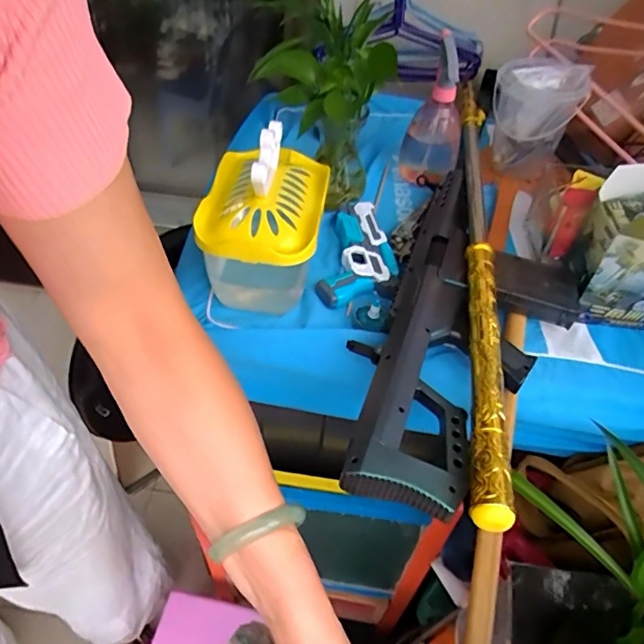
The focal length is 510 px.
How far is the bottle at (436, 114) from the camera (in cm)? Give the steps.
Opposite edges: (452, 34), (405, 179)
True size ≈ 21.5 cm
Apparent size = √((452 - 405)² + (179 - 34)²) = 152 px
Distance from the camera = focal length · true size / apparent size = 510 · 21.5 / 152 = 72.1 cm
